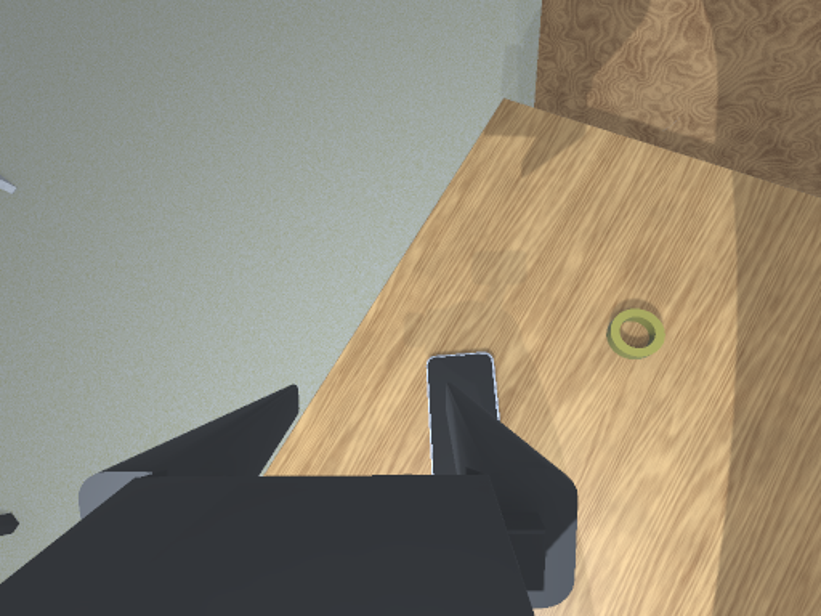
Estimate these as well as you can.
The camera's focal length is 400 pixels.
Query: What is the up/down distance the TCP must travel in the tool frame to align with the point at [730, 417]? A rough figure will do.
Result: Looks like 93 millimeters down.
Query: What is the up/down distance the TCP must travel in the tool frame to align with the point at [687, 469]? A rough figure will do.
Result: Looks like 139 millimeters down.
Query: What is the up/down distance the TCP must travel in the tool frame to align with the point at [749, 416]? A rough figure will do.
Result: Looks like 90 millimeters down.
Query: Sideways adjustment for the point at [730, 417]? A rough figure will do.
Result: Should be 313 millimeters right.
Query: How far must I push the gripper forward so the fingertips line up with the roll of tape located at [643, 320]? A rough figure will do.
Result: 242 millimeters along the approach axis.
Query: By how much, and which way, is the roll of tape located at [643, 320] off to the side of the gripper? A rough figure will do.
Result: Roughly 247 millimeters right for the roll of tape located at [643, 320].
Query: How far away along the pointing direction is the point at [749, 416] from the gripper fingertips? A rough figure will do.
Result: I'd say 201 millimeters.
